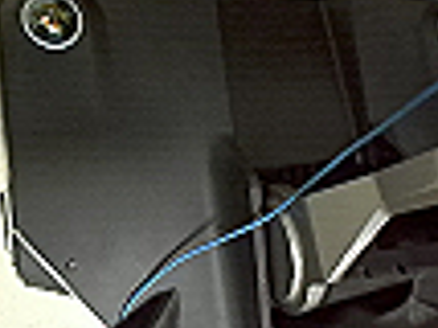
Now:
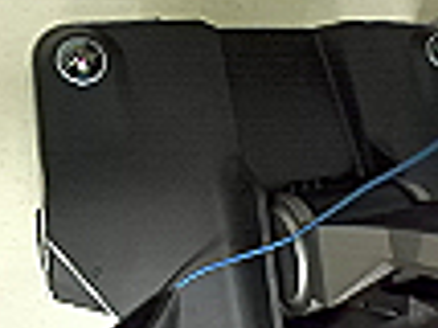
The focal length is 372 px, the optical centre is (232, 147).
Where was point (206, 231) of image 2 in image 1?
[192, 219]
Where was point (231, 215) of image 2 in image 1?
[220, 202]
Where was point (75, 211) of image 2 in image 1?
[44, 194]
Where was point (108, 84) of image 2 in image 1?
[83, 48]
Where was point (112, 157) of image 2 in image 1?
[88, 134]
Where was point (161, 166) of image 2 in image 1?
[144, 145]
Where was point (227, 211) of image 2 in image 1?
[215, 198]
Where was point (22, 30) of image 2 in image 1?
out of view
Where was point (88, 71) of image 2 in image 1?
[59, 33]
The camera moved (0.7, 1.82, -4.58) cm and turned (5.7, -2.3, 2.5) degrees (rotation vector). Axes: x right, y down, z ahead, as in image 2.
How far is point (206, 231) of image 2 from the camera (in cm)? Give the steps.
In image 1: (192, 219)
Lens distortion: small
Corrected for the turn = (192, 219) rotated by (-5.7, 2.3, -2.5) degrees = (210, 259)
Parallax in y = 259 - 231 = 28 px
Pixels from centre = 259 - 147 = 112 px
Depth = (focal length * move down - pixels from centre * move ahead) / parallax = (372 * 1.82 - 112 * (-4.58)) / 28 = (677.04 - (-512.96)) / 28 = 1190 / 28 = 42.5 cm
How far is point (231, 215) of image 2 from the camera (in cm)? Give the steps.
In image 1: (220, 202)
Lens distortion: small
Corrected for the turn = (220, 202) rotated by (-5.7, 2.3, -2.5) degrees = (238, 241)
Parallax in y = 241 - 215 = 26 px
Pixels from centre = 241 - 147 = 94 px
Depth = (focal length * move down - pixels from centre * move ahead) / parallax = (372 * 1.82 - 94 * (-4.58)) / 26 = (677.04 - (-430.52)) / 26 = 1107.56 / 26 = 42.6 cm
